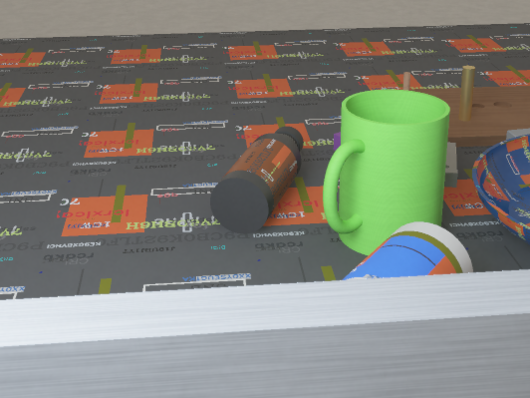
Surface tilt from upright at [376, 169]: 0 deg
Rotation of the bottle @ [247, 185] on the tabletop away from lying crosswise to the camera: 73 deg
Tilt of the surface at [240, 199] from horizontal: 90 deg
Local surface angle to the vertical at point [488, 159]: 26 deg
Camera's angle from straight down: 64 deg
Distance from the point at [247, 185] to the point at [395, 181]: 0.12m
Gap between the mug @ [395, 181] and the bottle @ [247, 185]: 0.05m
